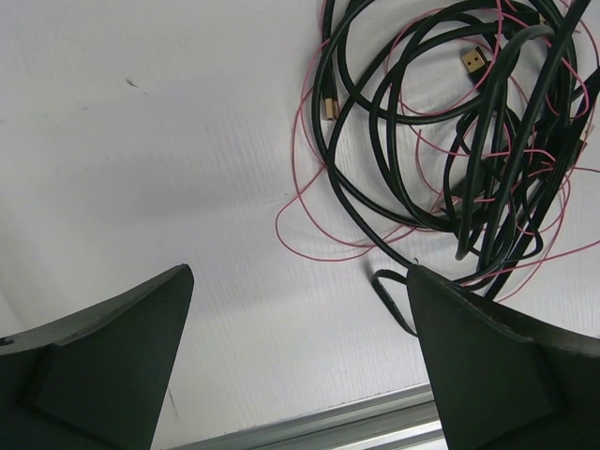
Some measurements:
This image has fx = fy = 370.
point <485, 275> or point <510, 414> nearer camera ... point <510, 414>
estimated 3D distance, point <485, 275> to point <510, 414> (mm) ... 195
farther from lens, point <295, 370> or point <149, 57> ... point <295, 370>
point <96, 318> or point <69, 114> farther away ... point <69, 114>
